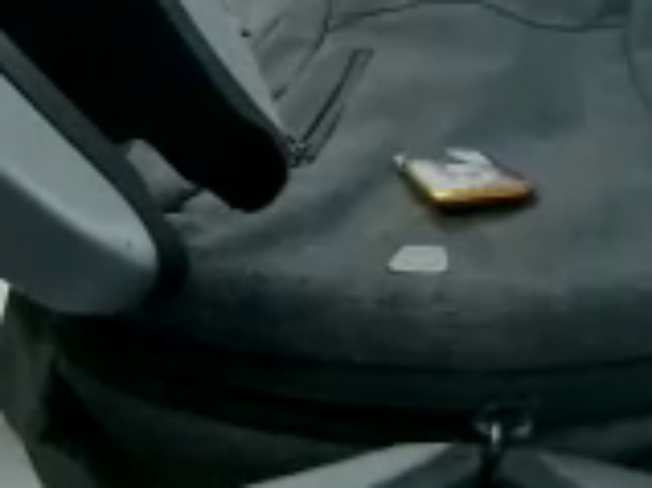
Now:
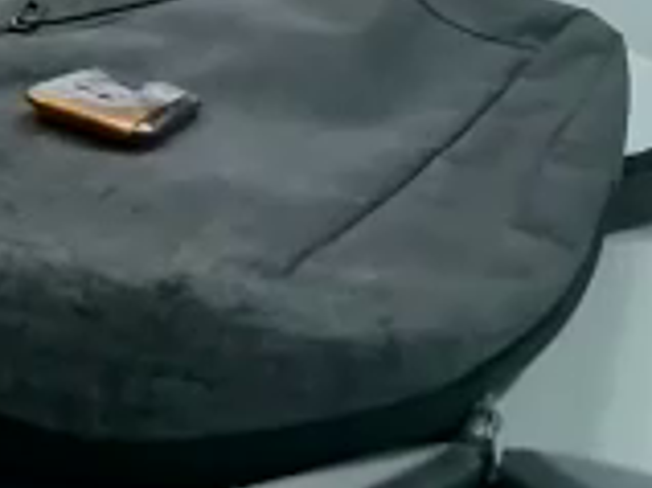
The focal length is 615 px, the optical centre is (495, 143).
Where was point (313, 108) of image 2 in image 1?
[545, 130]
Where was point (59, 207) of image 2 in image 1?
[565, 253]
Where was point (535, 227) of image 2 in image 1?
out of view
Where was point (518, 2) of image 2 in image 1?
out of view
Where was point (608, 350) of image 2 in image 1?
out of view
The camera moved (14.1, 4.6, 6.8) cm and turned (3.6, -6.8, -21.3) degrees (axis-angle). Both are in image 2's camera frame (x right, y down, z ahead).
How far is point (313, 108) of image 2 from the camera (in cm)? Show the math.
Same point in image 1: (545, 130)
Lens distortion: small
Without the rotation = (545, 130) rotated by (-3.6, 6.8, 21.3) degrees = (612, 201)
Disparity in x = 612 − 313 = 299 px
Pixels from centre = 612 − 495 = 117 px
Depth = (focal length × move right − pixels from centre × move ahead) ÷ disparity = (615 × 14.1 − 117 × 6.8) ÷ 299 = (8671.5 − 795.6) ÷ 299 = 7875.9 ÷ 299 = 26.3 cm
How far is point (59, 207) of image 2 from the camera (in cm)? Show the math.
Same point in image 1: (565, 253)
Lens distortion: too large to triangulate
Depth by eye ≈ 13.7 cm
